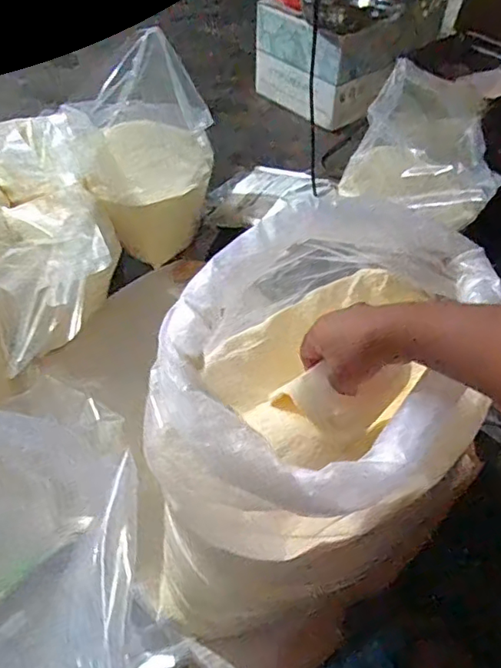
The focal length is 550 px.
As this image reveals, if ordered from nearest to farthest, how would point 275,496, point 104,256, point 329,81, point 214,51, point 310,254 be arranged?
point 275,496 < point 310,254 < point 104,256 < point 329,81 < point 214,51

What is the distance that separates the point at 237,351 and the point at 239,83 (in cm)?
117.5

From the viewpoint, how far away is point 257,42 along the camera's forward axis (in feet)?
5.099

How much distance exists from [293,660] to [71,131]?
911mm

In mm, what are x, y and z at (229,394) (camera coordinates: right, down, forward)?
(-27, 77, 699)

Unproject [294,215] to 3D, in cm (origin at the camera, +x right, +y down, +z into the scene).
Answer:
(5.0, -13.4, 62.4)

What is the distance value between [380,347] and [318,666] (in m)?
0.433

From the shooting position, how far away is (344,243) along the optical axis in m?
0.697

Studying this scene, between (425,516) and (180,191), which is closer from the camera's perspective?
(425,516)

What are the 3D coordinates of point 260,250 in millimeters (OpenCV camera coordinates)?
(10, -88, 581)

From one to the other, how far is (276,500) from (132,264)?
80.6 centimetres

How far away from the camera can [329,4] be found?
51.68 inches

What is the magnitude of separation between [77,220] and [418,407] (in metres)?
0.713

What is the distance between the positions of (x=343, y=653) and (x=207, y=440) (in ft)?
1.415

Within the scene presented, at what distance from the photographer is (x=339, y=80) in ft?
4.609

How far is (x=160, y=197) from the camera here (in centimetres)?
108.8

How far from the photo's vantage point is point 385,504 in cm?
51.0

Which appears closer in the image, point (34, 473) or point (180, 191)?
point (34, 473)

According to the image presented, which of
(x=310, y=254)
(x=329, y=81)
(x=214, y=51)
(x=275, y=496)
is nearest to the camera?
(x=275, y=496)

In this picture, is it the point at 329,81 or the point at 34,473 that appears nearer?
the point at 34,473

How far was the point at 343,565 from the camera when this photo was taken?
0.723m

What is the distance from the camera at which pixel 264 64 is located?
156.3 centimetres

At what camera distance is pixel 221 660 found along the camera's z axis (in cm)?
69.5
